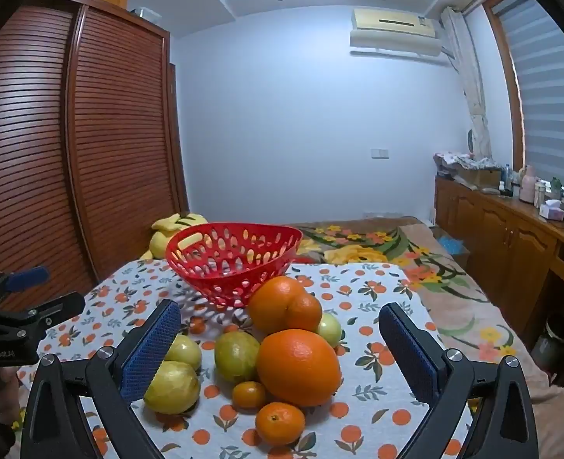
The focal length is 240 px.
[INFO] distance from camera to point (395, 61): 168.2 centimetres
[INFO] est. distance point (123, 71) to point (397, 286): 140.1 centimetres
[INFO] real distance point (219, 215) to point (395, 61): 243.3 centimetres
